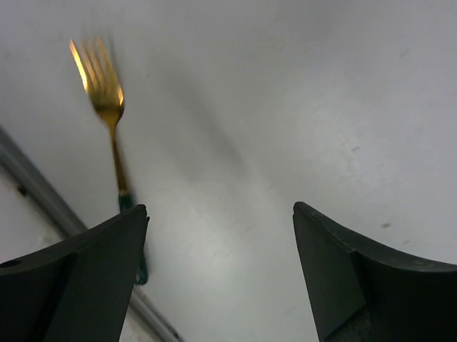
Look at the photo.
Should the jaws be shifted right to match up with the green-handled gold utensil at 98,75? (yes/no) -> no
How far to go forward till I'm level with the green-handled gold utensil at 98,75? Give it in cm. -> About 9.7 centimetres along the axis.
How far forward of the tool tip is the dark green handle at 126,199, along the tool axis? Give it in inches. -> About 1.7 inches along the axis.
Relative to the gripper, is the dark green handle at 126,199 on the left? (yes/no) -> yes
